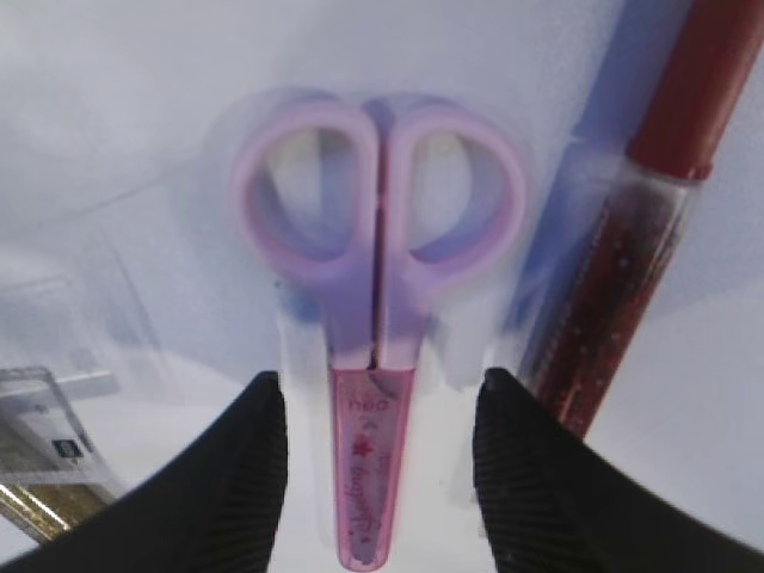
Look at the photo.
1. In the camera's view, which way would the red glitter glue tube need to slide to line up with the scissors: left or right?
left
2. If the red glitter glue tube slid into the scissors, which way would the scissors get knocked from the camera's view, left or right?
left
